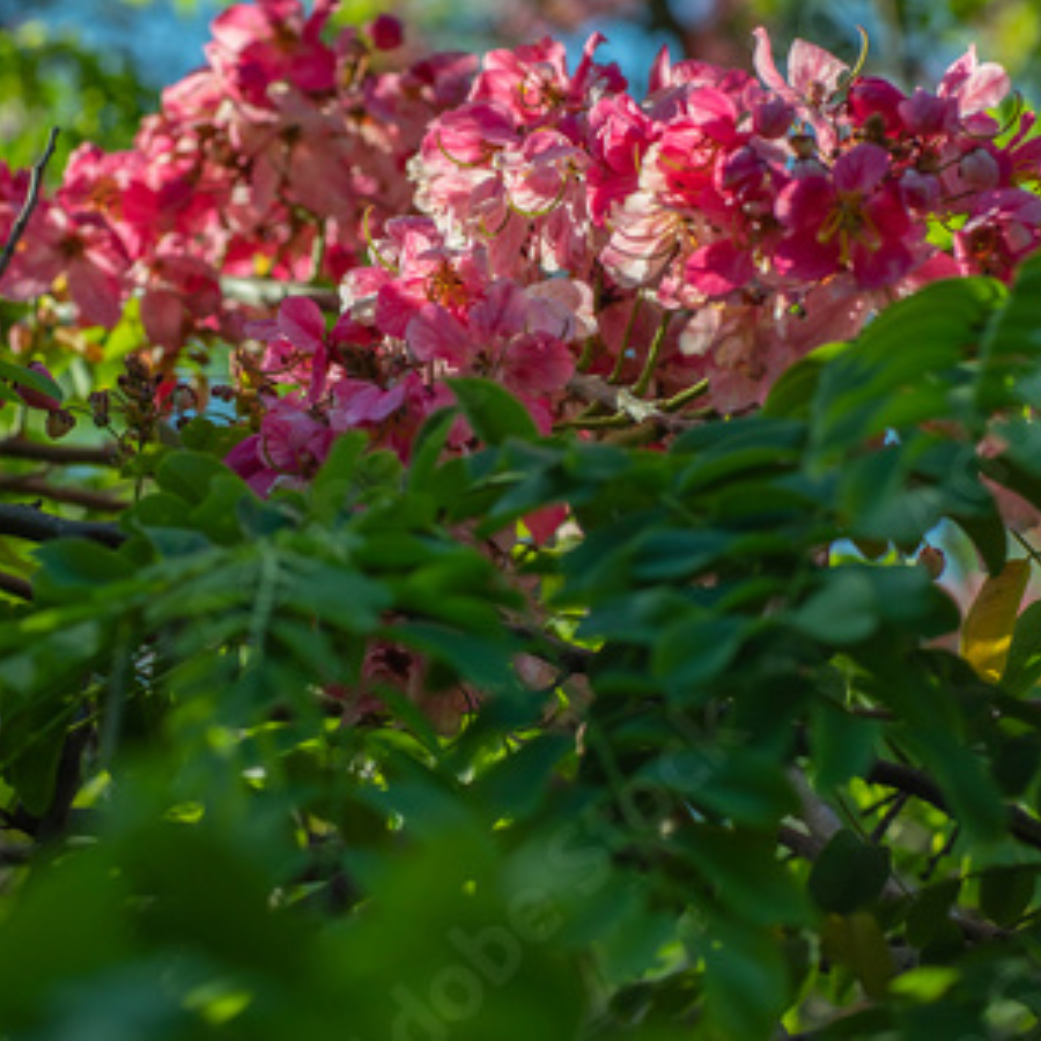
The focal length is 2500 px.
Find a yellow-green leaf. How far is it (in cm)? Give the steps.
Location: (994, 619)
Edge pixels: (976, 671), (1014, 560)
Apparent span = √((1014 − 976)² + (671 − 560)²) = 117 px
Physical span ≈ 3.6 cm
Depth = focal length × physical span ÷ apparent span = 2500 × 3.6 ÷ 117 = 76.9 cm
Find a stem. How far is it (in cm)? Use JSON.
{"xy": [19, 223], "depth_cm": 78.2}
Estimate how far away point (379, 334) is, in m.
0.797
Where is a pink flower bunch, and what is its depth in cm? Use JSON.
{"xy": [650, 241], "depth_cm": 75.4}
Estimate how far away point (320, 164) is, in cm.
97.5
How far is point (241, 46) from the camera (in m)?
0.972
